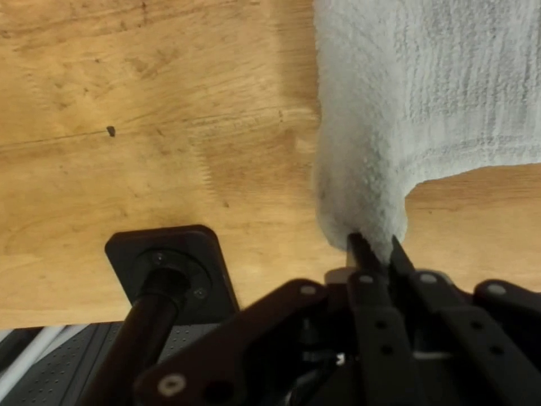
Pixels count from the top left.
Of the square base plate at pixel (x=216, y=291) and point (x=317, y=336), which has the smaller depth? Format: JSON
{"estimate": "point (x=317, y=336)"}
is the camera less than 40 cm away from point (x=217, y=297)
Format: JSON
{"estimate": true}
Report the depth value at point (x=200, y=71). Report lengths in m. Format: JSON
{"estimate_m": 0.214}
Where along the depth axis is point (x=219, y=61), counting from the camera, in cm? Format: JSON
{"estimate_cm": 21.0}
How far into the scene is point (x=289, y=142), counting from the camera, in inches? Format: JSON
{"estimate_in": 8.9}
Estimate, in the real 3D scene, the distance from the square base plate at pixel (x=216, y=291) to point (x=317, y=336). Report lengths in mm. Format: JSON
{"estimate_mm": 163}
